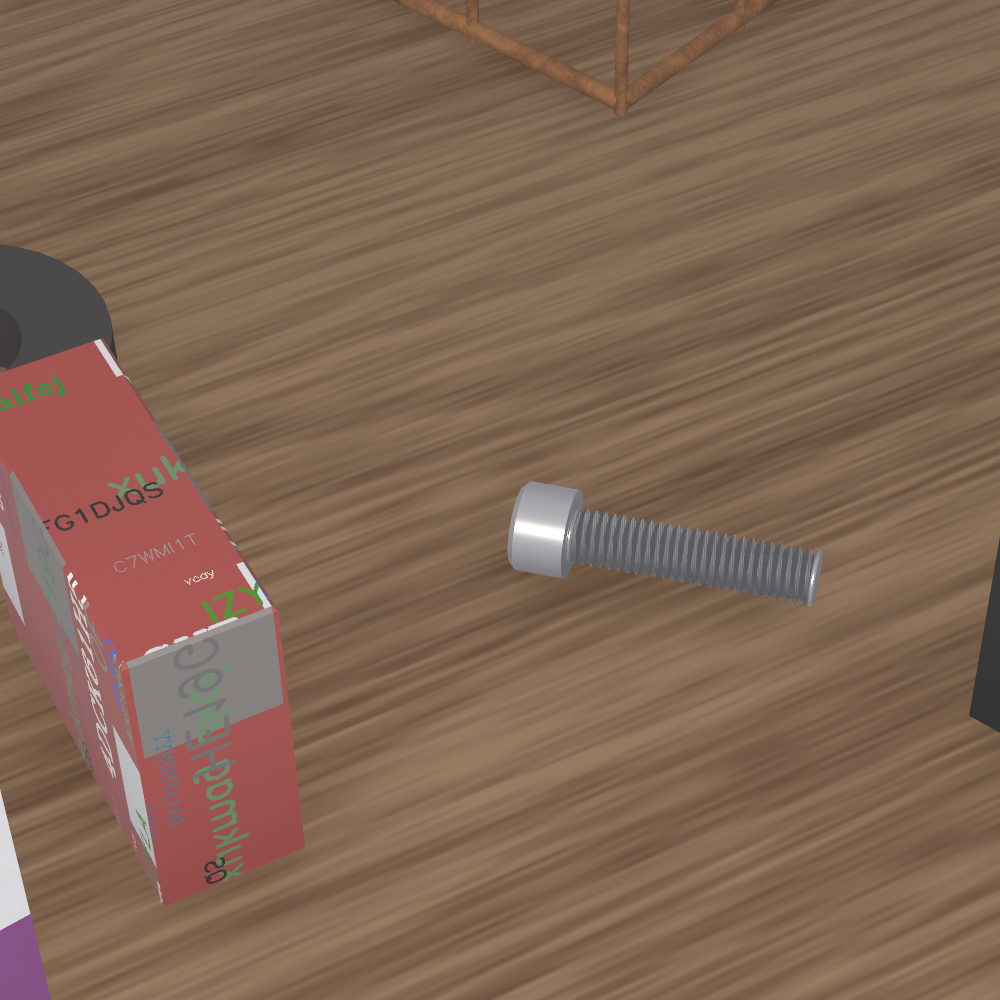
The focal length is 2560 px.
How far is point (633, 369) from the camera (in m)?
0.577
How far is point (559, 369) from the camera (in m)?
0.577
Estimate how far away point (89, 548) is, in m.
0.446
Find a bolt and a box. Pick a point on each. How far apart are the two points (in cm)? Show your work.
Bolt: pixel (649, 548), depth ≈ 51.9 cm
Box: pixel (144, 625), depth ≈ 43.2 cm
Gap in the image plane ≈ 9.1 cm
Depth gap = 51.9 - 43.2 = 8.7 cm
Straight-line distance = √(gap in the image plane² + depth gap²) = √(9.1² + 8.7²) = 12.6 cm
